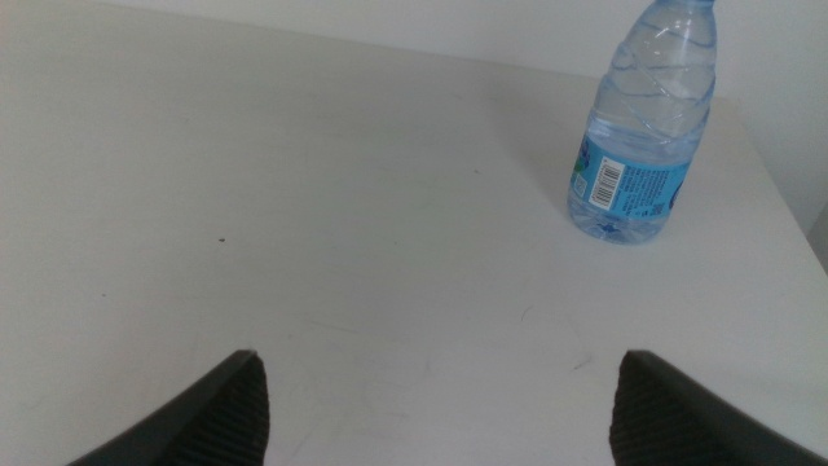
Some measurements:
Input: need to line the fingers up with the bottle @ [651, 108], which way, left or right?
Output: right
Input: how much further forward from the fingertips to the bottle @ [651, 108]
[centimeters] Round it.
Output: ~23 cm
